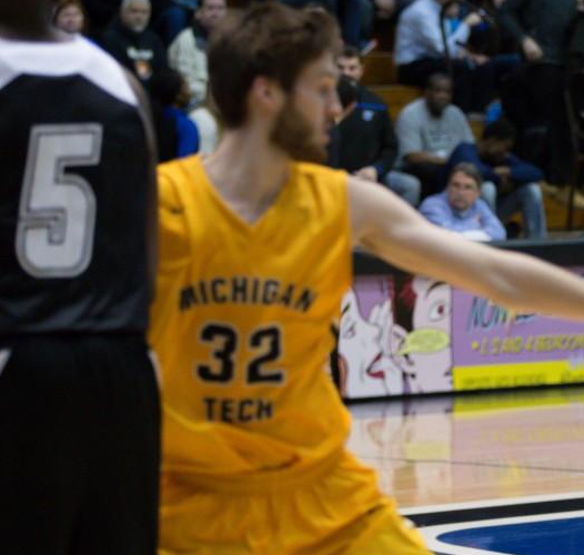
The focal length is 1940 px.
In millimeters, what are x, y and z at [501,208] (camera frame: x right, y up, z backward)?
(1590, 528, -14715)

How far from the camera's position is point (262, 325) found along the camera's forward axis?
346 cm

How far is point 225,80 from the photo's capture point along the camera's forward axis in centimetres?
342

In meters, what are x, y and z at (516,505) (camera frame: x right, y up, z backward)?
(1.05, -1.07, -9.03)

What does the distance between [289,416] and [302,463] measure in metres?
0.09

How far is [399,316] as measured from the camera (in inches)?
514

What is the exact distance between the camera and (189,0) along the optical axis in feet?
49.3

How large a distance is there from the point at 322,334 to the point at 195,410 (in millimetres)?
271

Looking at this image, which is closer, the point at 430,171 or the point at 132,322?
the point at 132,322

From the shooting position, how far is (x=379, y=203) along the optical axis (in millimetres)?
3504

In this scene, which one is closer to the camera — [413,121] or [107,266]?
[107,266]

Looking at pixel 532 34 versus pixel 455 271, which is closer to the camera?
pixel 455 271

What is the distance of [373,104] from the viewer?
14315 millimetres

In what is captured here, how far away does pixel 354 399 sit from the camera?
1307 centimetres

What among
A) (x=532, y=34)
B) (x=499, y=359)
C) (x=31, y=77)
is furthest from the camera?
(x=532, y=34)

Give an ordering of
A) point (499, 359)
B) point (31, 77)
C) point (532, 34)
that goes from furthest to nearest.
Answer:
point (532, 34) > point (499, 359) > point (31, 77)

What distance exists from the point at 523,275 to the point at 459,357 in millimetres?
10018

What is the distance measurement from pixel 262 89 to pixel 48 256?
565 millimetres

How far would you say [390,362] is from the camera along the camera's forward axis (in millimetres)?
13144

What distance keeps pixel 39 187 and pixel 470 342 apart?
1053 centimetres

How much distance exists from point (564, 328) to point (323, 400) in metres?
10.4

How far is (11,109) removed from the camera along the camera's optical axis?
3044 millimetres

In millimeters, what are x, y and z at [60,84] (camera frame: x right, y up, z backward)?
(-366, 305, -3100)
